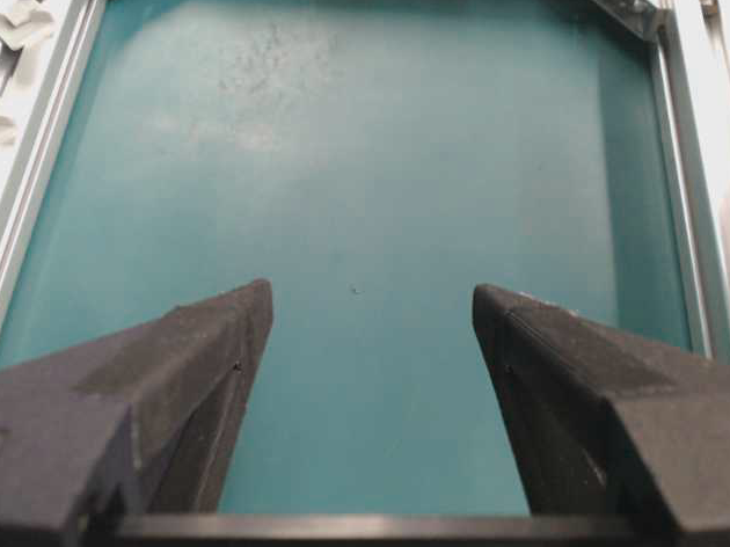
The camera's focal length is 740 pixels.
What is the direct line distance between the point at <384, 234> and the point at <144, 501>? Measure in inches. It's about 7.3in.
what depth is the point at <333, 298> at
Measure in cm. Roughly 25.9cm.
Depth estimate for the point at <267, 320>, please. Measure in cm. It's 16.4cm away.
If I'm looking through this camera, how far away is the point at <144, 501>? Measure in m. Roughly 0.094m from the viewpoint.
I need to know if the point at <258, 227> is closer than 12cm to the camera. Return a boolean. false
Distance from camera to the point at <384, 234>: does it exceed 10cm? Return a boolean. true
